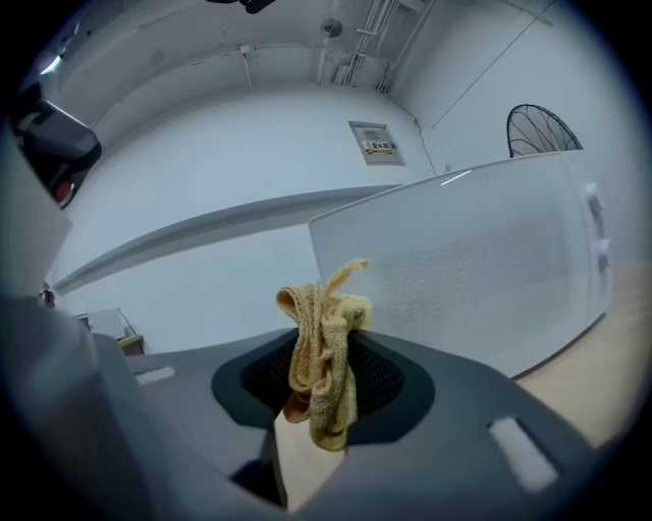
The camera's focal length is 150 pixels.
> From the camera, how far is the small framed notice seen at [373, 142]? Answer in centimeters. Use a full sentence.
The image puts the small framed notice seen at [373, 142] at a depth of 123.1 cm.
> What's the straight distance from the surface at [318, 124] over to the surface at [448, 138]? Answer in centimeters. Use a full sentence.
The direct distance between the surface at [318, 124] and the surface at [448, 138] works out to 128.8 cm.
